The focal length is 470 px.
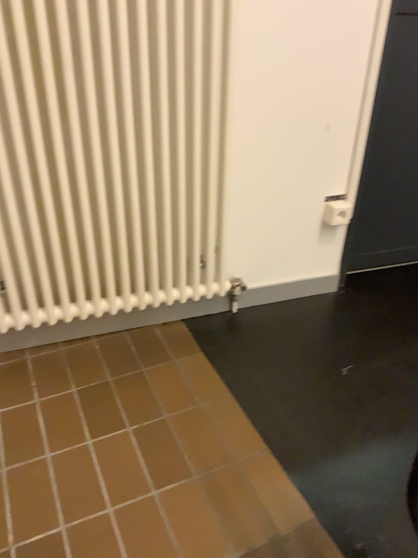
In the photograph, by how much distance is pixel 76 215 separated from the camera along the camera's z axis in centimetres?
133

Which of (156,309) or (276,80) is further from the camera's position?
(156,309)

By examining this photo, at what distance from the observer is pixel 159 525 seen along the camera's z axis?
1005 mm

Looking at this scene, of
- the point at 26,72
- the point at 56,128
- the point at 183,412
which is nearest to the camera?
the point at 26,72

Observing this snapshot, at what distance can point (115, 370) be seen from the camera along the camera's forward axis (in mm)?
1441

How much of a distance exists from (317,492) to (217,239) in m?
0.79

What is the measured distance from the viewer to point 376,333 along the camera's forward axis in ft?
5.36

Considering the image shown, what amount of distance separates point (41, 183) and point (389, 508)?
1.18 metres

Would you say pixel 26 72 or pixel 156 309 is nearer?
pixel 26 72

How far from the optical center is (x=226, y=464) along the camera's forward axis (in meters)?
1.15

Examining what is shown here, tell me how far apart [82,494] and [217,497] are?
310 mm

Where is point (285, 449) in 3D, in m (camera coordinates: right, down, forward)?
(0.19, 0.44, 1.19)

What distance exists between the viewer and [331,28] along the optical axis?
4.44 feet

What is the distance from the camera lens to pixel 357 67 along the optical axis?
56.6 inches

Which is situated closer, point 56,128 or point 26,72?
point 26,72

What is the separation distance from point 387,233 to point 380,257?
112mm

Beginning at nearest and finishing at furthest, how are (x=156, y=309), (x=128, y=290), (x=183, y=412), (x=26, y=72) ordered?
1. (x=26, y=72)
2. (x=183, y=412)
3. (x=128, y=290)
4. (x=156, y=309)

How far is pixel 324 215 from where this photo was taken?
167 cm

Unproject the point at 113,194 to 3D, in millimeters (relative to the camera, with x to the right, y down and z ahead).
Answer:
(-274, -236, 1317)

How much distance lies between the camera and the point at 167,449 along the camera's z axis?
119 cm

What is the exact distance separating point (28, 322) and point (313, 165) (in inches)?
41.2

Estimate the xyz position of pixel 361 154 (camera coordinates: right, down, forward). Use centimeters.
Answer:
(52, -42, 159)

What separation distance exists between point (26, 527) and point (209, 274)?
2.81ft
